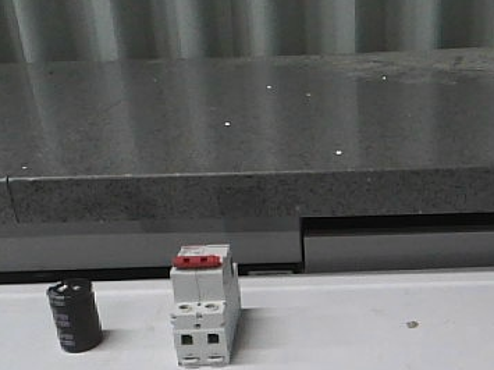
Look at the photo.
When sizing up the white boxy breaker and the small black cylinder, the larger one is the white boxy breaker.
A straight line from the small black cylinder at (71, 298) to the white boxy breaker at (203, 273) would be 3.9 inches long.
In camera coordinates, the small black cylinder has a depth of 18.8 inches.
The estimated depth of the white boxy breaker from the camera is 18.0 inches.
